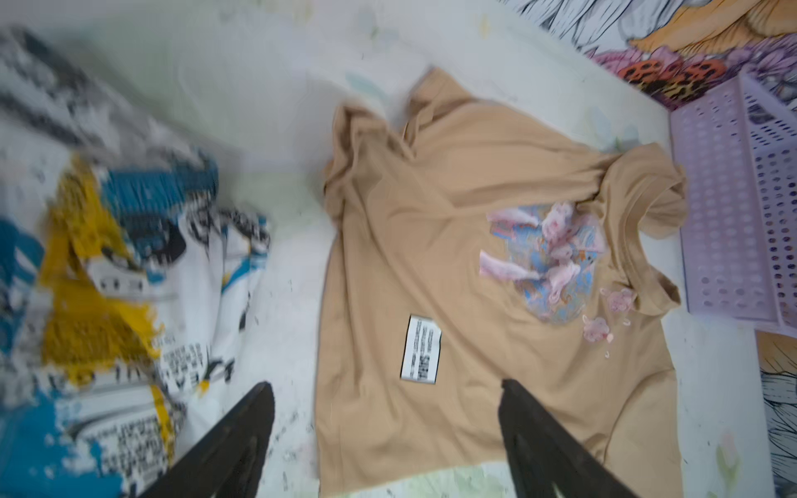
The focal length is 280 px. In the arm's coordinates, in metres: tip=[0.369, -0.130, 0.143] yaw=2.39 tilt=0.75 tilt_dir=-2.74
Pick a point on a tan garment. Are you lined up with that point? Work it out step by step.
Tan garment: pixel (474, 159)
Where the gripper would land, going straight down: (325, 347)
Error right in the image ~ 0.150 m
Error up in the image ~ 0.170 m
Image right, in the arm's axes = (cos(yaw), sin(yaw)) = (cos(2.39), sin(2.39)) = (-0.731, 0.683)
Image up, in the arm's axes = (-sin(yaw), cos(yaw)) = (-0.683, -0.731)
Move = error right * image right + error up * image up = 0.150 * (-0.731, 0.683) + 0.170 * (-0.683, -0.731) = (-0.226, -0.022) m
Goal = tip + move = (0.369, -0.130) + (-0.226, -0.022) = (0.143, -0.152) m
Length of the move = sqrt((-0.226)**2 + (-0.022)**2) = 0.227 m
Lined up (within 0.02 m)? 0.227 >= 0.02, so no
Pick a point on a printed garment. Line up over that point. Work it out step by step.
Printed garment: pixel (131, 267)
Where the gripper would land, going straight down: (325, 347)
Error right in the image ~ -0.110 m
Error up in the image ~ 0.049 m
Image right, in the arm's axes = (cos(yaw), sin(yaw)) = (cos(2.39), sin(2.39)) = (-0.731, 0.683)
Image up, in the arm's axes = (-sin(yaw), cos(yaw)) = (-0.683, -0.731)
Move = error right * image right + error up * image up = -0.110 * (-0.731, 0.683) + 0.049 * (-0.683, -0.731) = (0.047, -0.111) m
Goal = tip + move = (0.369, -0.130) + (0.047, -0.111) = (0.416, -0.241) m
Length of the move = sqrt(0.047**2 + (-0.111)**2) = 0.121 m
Lined up before the move (within 0.02 m)? 0.121 >= 0.02, so no
